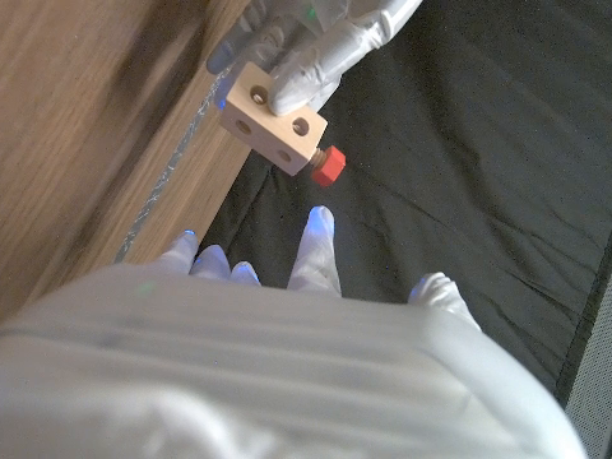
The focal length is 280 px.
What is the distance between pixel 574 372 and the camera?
2.142 feet

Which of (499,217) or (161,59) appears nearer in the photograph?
(161,59)

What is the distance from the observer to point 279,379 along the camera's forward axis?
61mm

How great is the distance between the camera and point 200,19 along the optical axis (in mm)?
240

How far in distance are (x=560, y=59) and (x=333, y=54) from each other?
0.896 metres

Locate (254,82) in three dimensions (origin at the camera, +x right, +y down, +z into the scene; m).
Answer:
(-0.032, -0.082, 0.172)

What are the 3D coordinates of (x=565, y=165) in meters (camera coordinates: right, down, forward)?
(0.611, -0.140, 0.732)

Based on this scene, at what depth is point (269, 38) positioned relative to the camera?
20.1cm

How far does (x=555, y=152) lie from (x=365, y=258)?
0.530m

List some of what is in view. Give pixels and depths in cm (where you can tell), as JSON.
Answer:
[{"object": "block", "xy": [273, 117], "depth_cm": 17.3}, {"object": "red screw", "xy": [329, 165]}]

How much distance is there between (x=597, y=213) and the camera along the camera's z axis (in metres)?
0.727

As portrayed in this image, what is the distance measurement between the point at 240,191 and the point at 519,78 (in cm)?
72.0

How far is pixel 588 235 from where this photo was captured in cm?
71.6

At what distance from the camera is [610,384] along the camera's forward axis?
3.984 feet

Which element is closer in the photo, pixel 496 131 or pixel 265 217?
pixel 265 217

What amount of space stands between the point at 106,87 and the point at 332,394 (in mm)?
214

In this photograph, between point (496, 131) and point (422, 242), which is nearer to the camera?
point (422, 242)

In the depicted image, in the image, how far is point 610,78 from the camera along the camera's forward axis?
78.1 centimetres
